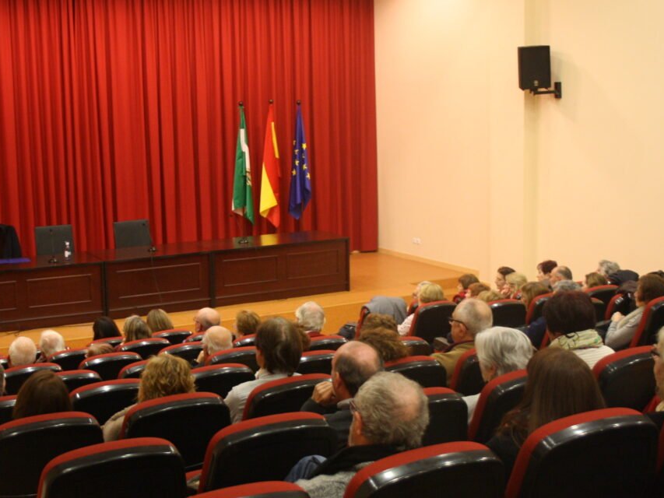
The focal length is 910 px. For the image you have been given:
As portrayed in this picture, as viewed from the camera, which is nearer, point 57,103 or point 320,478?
point 320,478

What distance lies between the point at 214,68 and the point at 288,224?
7.29 feet

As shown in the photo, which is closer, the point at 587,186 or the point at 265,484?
the point at 265,484

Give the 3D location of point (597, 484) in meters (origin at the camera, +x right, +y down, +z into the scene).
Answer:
(0.68, 0.61, 2.39)

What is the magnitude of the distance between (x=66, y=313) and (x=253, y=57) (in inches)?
181

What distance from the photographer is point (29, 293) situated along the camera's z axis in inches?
318

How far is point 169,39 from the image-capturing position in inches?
426

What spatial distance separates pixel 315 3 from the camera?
461 inches

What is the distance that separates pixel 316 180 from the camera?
11980 millimetres

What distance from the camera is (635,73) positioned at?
8331 mm

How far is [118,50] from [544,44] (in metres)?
4.79

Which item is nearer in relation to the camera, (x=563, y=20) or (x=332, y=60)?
(x=563, y=20)

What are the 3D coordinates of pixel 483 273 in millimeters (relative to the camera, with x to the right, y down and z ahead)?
(1699, 275, 10341)

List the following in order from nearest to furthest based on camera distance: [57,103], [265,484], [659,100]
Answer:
[265,484] < [659,100] < [57,103]

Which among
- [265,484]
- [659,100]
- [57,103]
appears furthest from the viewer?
[57,103]

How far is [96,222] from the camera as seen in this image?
35.2ft

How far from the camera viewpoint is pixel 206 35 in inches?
436

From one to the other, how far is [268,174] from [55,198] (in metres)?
2.62

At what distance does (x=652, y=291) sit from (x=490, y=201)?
5.33m

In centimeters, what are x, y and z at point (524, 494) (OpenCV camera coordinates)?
(47, 61, 228)

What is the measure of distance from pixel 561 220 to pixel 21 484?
288 inches

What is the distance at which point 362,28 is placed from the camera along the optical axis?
1204cm

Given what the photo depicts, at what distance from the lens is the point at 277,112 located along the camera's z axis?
11620mm
